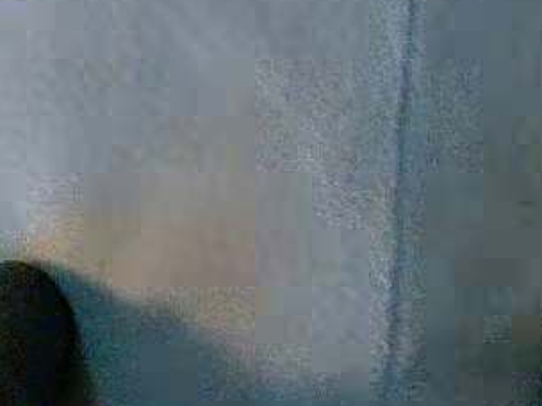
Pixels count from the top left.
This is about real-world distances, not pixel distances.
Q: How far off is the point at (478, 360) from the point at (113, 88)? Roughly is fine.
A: Estimated: 5cm.
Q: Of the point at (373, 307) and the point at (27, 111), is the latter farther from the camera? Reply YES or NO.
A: YES
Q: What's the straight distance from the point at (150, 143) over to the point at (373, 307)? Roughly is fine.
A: Roughly 3cm.
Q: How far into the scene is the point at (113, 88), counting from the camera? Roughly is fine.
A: I'd estimate 9cm.
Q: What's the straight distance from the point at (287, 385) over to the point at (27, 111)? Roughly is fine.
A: Somewhere around 5cm.
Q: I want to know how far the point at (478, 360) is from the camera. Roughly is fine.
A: Roughly 8cm.
